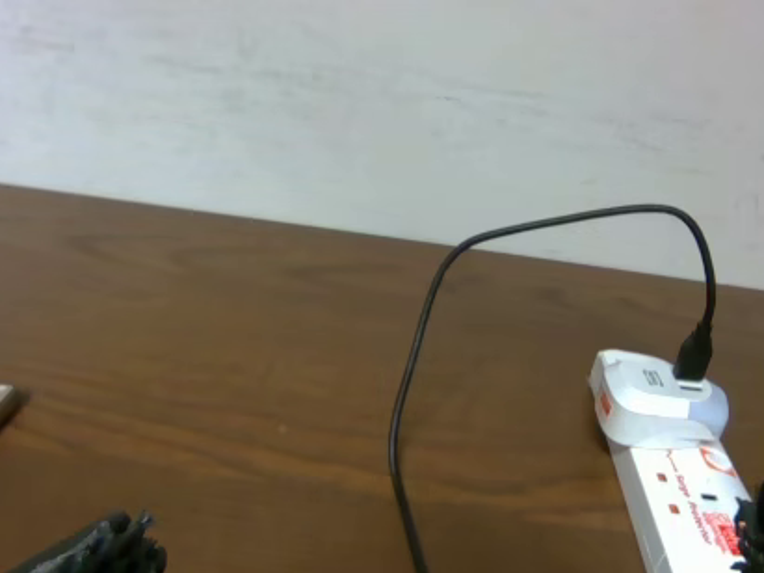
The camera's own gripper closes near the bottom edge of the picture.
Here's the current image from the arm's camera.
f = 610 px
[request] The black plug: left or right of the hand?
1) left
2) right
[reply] 2
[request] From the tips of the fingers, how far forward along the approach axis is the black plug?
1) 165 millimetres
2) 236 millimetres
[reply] 2
